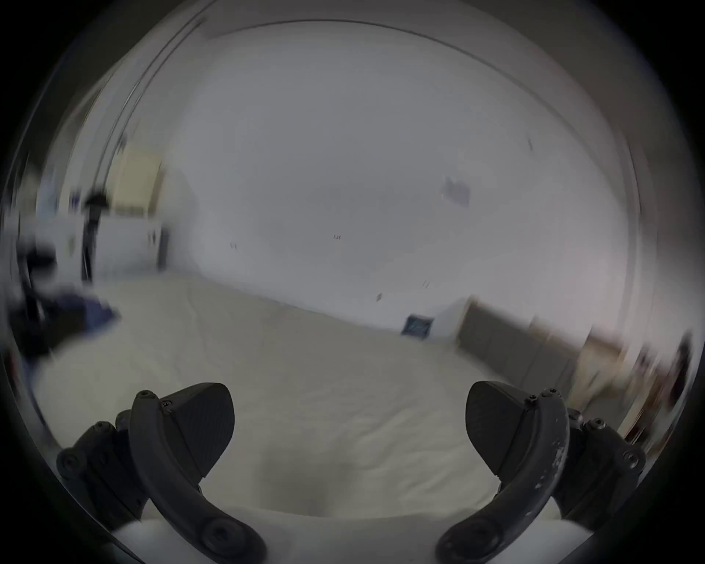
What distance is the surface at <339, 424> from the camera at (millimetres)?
~427mm.
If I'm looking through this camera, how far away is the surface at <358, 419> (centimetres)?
~46.2cm.
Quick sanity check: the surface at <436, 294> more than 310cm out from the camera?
No.
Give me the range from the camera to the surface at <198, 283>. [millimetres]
~960mm.
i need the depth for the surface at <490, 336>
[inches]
~34.8in.
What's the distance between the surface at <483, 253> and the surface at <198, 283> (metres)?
~1.829m.
